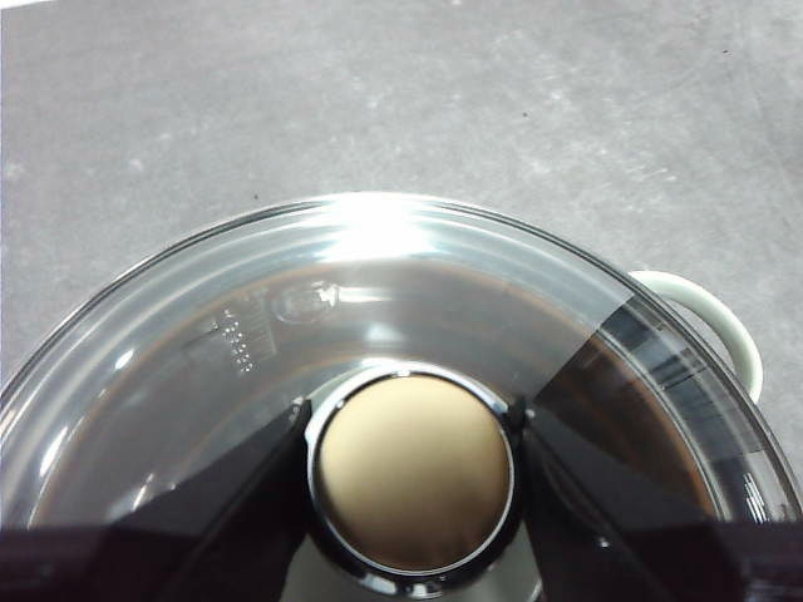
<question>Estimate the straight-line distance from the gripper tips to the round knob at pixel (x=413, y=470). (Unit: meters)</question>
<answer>roughly 0.025 m</answer>
